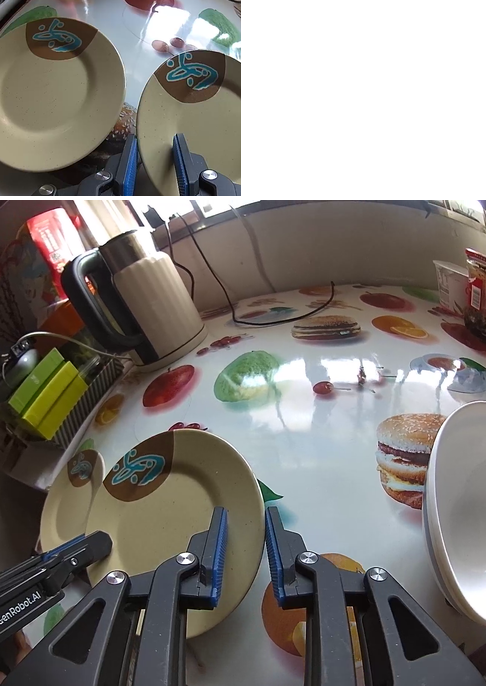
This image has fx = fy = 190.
Operator: what depth is the cream plate located at column 210, row 125 at
No need to be exact. Write numbers in words.
Robot: Five inches.
Operator: nearer the camera? point column 94, row 88 or point column 237, row 13
Robot: Point column 94, row 88.
Operator: Work out how far point column 117, row 104 is from the camera's viewpoint. No need to be exact. Write numbers in words.
Robot: Six inches.
Operator: Estimate the distance from the camera to point column 180, row 169. No need to be exact. Write numbers in words.
Robot: Three inches.
Operator: Estimate how far from the lens point column 118, row 73 is. No need to be exact. Write numbers in words.
Robot: Six inches.
Operator: If I drew a straight line from point column 118, row 73 to the cream plate located at column 210, row 125, how long would it be? No need to be exact. Write numbers in words.
Robot: Three inches.
Operator: Work out whether point column 188, row 24 or point column 16, row 164 is the more distant one.
Robot: Point column 188, row 24.
